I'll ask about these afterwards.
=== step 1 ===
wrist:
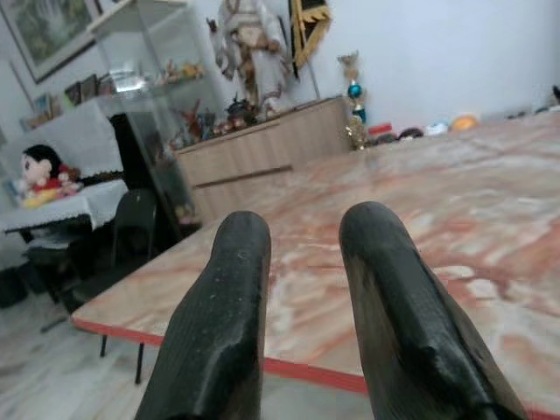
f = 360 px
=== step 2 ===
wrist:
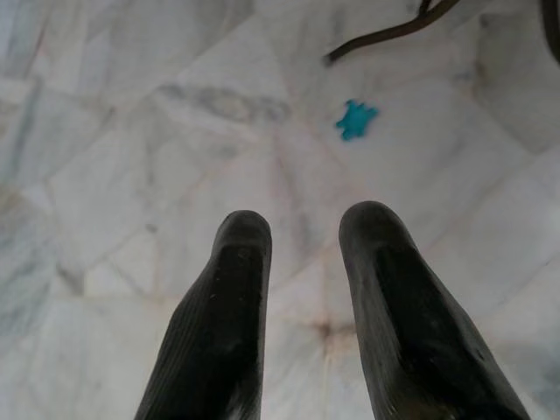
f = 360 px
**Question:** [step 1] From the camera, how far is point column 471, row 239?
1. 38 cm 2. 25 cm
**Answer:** 1

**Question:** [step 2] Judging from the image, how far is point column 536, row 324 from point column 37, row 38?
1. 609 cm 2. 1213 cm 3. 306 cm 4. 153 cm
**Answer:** 4

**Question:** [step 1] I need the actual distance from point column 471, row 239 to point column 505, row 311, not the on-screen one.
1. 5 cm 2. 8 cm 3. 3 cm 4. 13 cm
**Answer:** 4

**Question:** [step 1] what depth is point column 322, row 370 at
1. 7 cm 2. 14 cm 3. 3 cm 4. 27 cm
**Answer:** 4

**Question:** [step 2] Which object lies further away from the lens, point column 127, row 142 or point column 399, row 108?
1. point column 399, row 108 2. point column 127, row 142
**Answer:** 2

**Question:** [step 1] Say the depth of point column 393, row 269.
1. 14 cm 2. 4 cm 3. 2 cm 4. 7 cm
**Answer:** 4

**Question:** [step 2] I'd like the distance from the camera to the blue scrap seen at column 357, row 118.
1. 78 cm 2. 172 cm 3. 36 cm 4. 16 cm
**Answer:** 1

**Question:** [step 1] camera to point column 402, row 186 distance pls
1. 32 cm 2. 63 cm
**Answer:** 2

